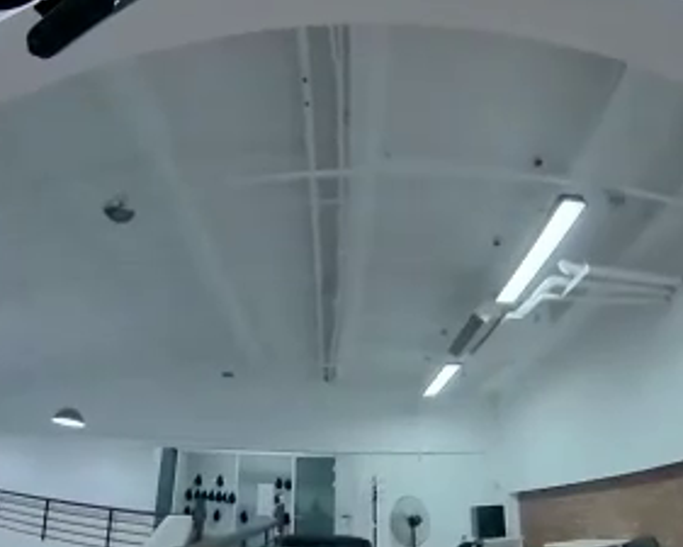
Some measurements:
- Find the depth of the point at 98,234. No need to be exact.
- About 290 cm from the camera.
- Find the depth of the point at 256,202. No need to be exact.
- About 292 cm from the camera.
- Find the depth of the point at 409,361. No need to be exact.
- About 499 cm from the camera.
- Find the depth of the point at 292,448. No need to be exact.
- About 487 cm from the camera.
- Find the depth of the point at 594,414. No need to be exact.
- About 365 cm from the camera.
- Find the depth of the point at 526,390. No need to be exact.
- About 502 cm from the camera.
